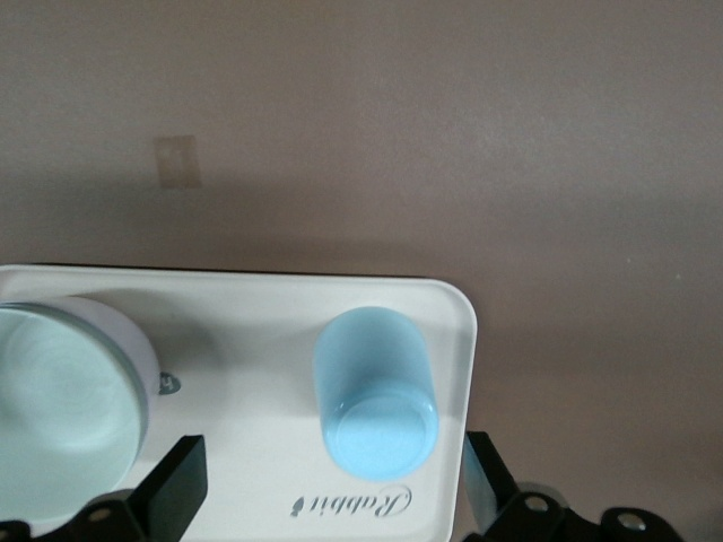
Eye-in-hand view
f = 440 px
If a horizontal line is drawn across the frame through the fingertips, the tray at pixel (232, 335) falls above it.
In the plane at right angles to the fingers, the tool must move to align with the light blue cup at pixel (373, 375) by 1.4 cm right and 1.2 cm up.
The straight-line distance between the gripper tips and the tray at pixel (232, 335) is 13.5 cm.
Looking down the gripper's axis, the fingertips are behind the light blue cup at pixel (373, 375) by 4.2 cm.
